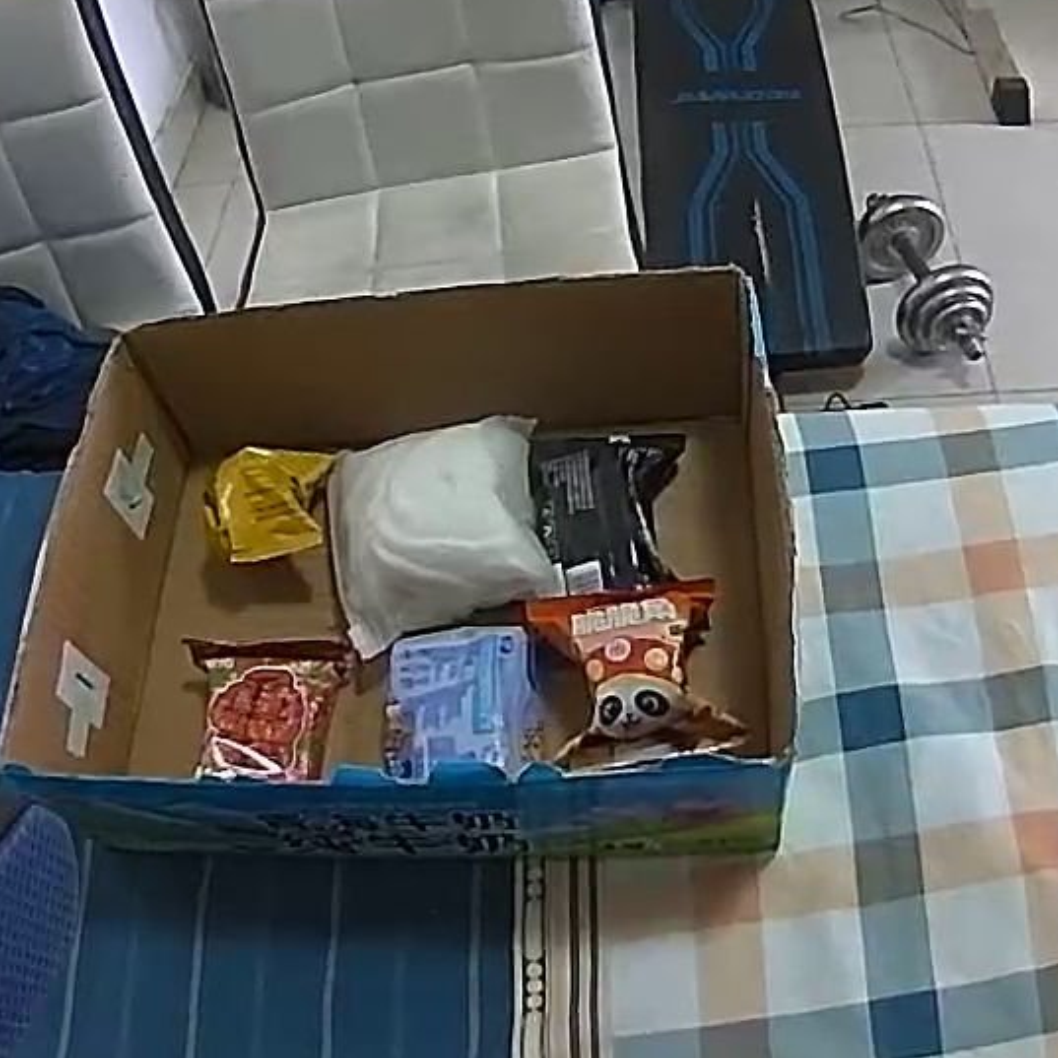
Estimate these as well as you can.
1. So how far away from us is the open cardboard box near (428, 335) in this picture?
Looking through the camera, the open cardboard box near (428, 335) is about 23.7 inches away.
2. How far does the blue pack near (462, 700) lie from the point of view of this shot?
The photo places the blue pack near (462, 700) at a depth of 20.6 inches.
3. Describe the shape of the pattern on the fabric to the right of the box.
The pattern is made of squares and rectangles formed by crossing stripes.
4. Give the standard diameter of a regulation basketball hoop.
18 inches (about 46 cm)
5. What distance is the orange panda pack near (639, 670) from the camera at?
The orange panda pack near (639, 670) appears at a camera distance of 20.0 inches.
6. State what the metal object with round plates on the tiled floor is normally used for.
It is a dumbbell, normally used for strength training.
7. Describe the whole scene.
An open cardboard box holding several packaged items sits on a surface covered with blue striped and plaid fabric. Behind it are white quilted chair-like panels, a black padded board with blue lines, and a dumbbell on a tiled floor.
